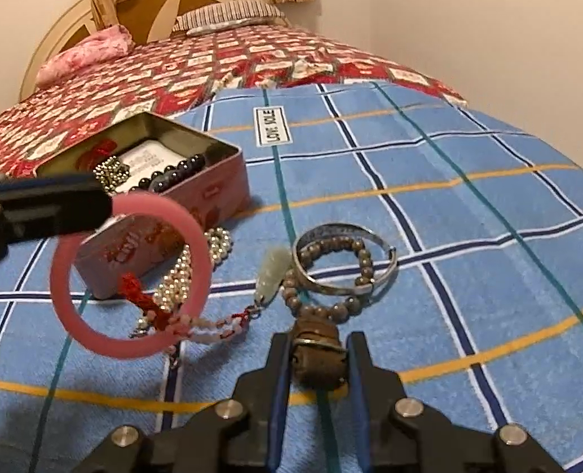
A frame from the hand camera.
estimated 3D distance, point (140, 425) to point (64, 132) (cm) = 63.6
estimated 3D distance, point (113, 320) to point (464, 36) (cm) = 178.6
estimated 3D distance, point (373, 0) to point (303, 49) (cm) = 172.6
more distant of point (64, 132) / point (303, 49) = point (303, 49)
